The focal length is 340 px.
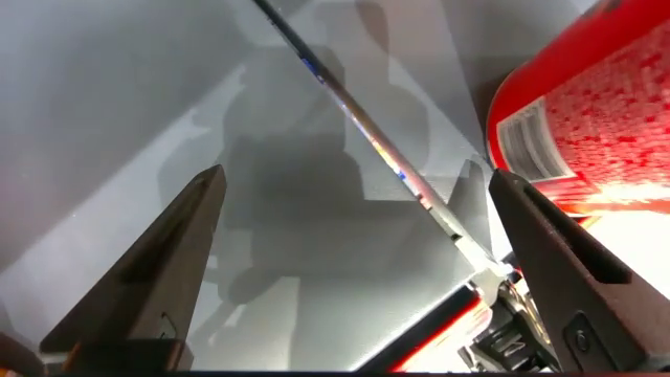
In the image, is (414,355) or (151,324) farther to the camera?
(414,355)

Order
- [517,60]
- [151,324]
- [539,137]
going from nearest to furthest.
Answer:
[151,324] < [539,137] < [517,60]

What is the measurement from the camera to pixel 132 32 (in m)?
0.160

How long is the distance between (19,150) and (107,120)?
1.80 inches

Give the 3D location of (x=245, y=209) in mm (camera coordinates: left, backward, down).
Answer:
(39, -152, 6)

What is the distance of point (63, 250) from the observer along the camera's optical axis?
159 millimetres

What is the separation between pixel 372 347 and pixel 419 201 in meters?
0.065

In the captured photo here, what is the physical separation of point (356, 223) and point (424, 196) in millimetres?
31

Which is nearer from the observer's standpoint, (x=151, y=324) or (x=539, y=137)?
(x=151, y=324)

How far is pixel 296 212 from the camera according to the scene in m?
0.151

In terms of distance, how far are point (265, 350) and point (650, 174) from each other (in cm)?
14.5

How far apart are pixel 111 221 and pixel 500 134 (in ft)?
0.571

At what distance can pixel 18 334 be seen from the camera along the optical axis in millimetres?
159

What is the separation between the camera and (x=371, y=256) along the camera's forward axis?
14.7 cm

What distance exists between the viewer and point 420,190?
14.6cm

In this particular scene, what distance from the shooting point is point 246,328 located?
15.0 centimetres

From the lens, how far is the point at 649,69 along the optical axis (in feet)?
0.239

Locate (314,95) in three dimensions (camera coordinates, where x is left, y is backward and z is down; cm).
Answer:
(0.9, -15.2, -4.4)

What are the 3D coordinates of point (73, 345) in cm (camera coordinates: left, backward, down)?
(4.9, -6.4, 2.8)

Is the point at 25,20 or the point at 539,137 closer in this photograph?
the point at 539,137

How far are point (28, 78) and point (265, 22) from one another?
0.118 metres

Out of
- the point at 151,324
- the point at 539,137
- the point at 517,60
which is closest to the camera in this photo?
the point at 151,324

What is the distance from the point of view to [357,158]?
14.9 cm
